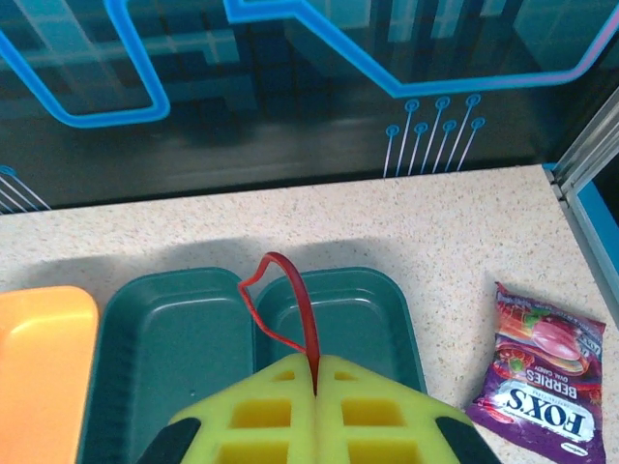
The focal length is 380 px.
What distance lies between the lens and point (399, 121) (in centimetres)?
47.0

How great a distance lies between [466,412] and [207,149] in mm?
424

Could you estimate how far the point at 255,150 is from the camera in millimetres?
493

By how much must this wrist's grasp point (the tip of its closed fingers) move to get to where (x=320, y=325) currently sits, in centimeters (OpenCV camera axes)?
(1.0, 7.2, 35.7)

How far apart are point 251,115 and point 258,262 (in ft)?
0.606

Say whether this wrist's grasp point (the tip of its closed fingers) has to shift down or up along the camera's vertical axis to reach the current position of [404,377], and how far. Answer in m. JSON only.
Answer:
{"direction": "down", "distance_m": 0.117}

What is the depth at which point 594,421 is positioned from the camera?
369 mm

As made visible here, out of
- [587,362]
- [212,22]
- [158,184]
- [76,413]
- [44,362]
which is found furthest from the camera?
[158,184]

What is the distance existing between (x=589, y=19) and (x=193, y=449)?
19.43 inches

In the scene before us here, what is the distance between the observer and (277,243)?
20.12 inches

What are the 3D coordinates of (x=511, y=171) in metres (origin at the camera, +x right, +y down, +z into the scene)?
(0.292, -0.094, 0.548)

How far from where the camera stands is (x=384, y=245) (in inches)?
19.75

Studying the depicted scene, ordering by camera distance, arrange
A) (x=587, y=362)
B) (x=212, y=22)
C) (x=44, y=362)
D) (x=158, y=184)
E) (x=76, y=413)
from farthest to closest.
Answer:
(x=158, y=184) > (x=44, y=362) > (x=76, y=413) > (x=587, y=362) > (x=212, y=22)

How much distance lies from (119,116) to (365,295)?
0.351 metres

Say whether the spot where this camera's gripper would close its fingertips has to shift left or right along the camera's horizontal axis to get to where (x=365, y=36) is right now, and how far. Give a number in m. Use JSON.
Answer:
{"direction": "right", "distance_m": 0.052}

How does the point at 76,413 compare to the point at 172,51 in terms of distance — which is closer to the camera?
the point at 172,51

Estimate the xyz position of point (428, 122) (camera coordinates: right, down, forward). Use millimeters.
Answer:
(149, -143, 475)

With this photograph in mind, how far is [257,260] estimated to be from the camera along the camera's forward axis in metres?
0.500

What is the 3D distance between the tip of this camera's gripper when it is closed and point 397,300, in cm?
32.5

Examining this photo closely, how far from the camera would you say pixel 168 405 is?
41.5cm

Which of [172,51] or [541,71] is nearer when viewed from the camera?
[172,51]

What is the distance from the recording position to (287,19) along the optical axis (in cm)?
34.9

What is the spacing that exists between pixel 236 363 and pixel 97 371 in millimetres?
141

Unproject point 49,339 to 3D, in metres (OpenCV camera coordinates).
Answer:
(-0.319, 0.127, 0.458)

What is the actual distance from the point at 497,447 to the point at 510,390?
6.4cm

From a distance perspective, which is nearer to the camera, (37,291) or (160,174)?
(37,291)

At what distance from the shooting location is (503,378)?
1.257ft
